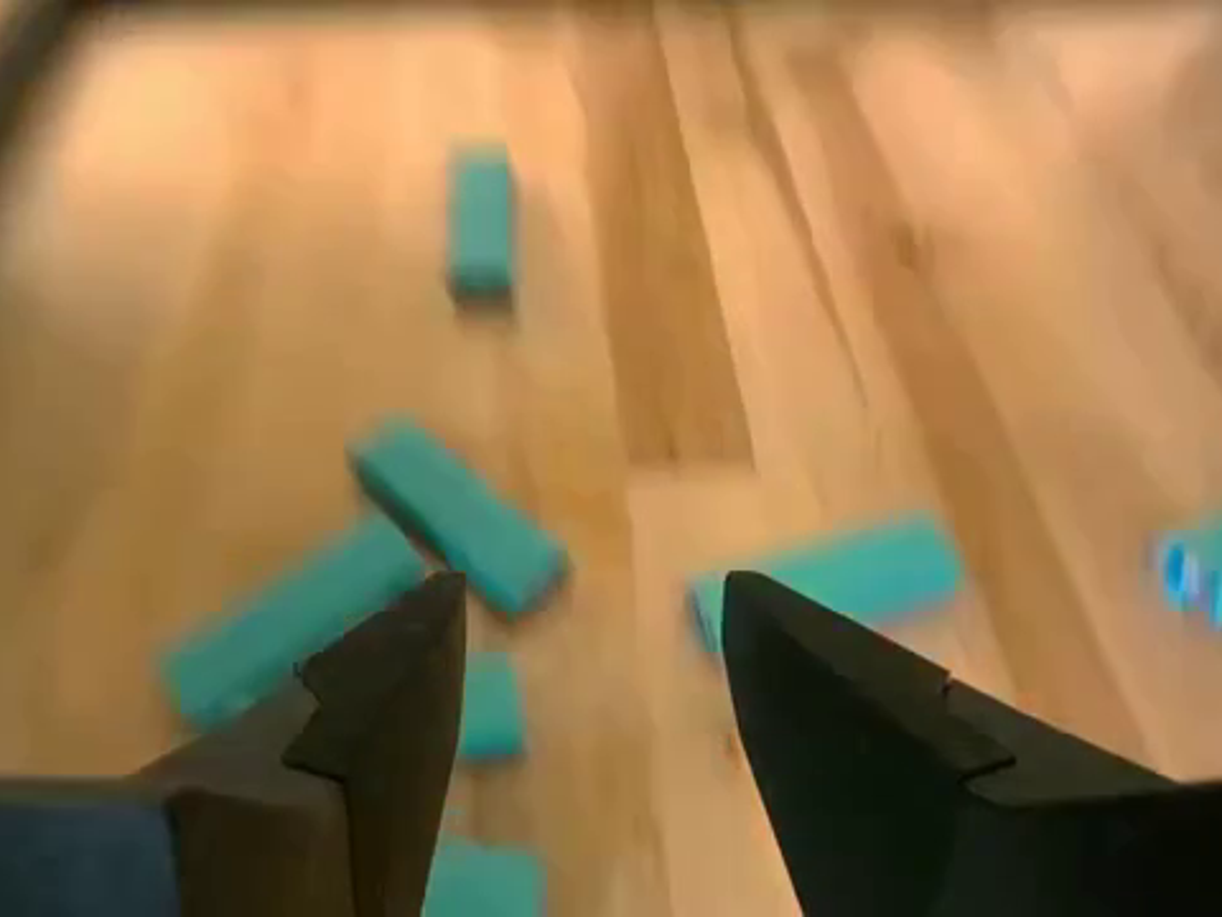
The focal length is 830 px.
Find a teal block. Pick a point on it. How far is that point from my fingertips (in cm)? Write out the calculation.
Where the fingertips would meet: at (589, 610), depth ≈ 11.0 cm
Teal block: at (227, 666), depth ≈ 22.0 cm
Forward = object depth - fingertip depth = 22.0 - 11.0 = 11.0 cm
Right of the fingertips ≈ -8.6 cm
Down from the fingertips ≈ 3.4 cm
Distance = √(forward² + right² + down²) = √(11.0² + (-8.6)² + 3.4²) = 14.4 cm
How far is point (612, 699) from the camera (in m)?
0.224
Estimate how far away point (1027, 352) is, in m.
0.294
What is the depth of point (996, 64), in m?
0.398
